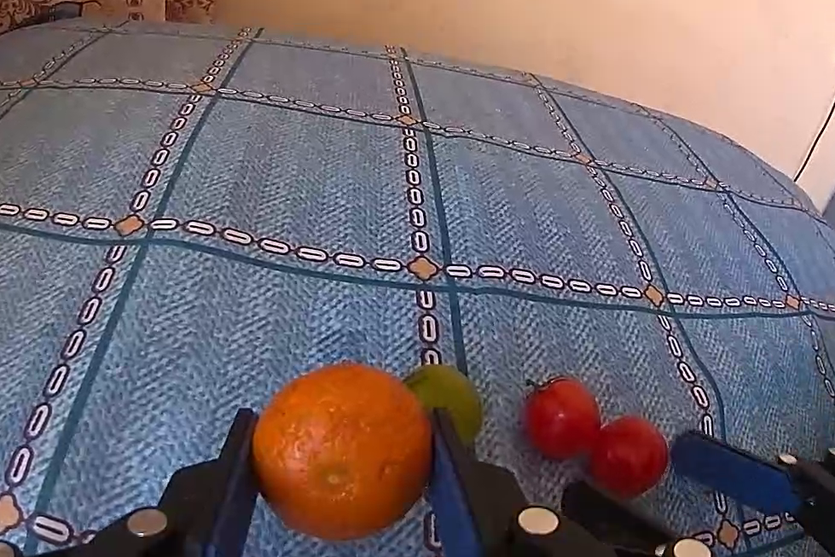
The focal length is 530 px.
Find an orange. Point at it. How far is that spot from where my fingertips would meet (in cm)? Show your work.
Where the fingertips would meet: at (341, 425), depth ≈ 13.1 cm
Orange: at (345, 438), depth ≈ 9.7 cm
Forward = object depth - fingertip depth = 9.7 - 13.1 = -3.4 cm
Right of the fingertips ≈ 0.1 cm
Down from the fingertips ≈ -0.6 cm
Distance = √(forward² + right² + down²) = √((-3.4)² + 0.1² + (-0.6)²) = 3.5 cm
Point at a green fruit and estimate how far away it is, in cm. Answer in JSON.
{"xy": [435, 385], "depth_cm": 15.3}
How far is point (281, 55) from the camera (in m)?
0.36
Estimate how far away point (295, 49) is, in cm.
37.7
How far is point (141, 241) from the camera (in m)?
0.20
